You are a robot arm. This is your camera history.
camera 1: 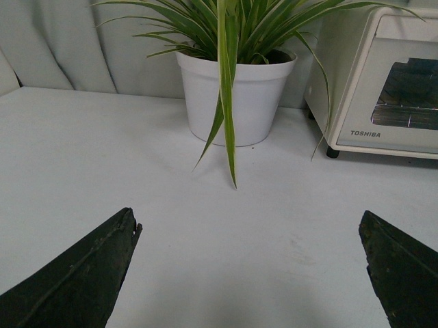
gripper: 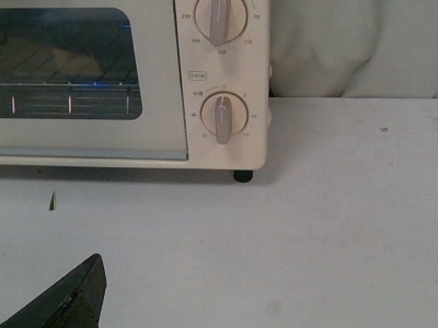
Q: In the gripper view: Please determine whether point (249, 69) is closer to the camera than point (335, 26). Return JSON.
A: {"estimate": true}
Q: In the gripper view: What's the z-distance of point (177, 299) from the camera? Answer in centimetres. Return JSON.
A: {"estimate_cm": 28}
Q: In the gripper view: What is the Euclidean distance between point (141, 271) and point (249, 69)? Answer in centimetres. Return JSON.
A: {"estimate_cm": 16}
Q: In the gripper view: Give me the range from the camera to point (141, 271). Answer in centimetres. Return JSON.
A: {"estimate_cm": 31}
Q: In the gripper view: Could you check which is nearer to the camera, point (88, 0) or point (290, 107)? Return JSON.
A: {"estimate": "point (88, 0)"}
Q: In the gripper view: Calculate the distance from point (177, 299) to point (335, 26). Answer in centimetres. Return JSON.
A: {"estimate_cm": 36}
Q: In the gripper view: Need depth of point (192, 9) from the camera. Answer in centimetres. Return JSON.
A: {"estimate_cm": 30}
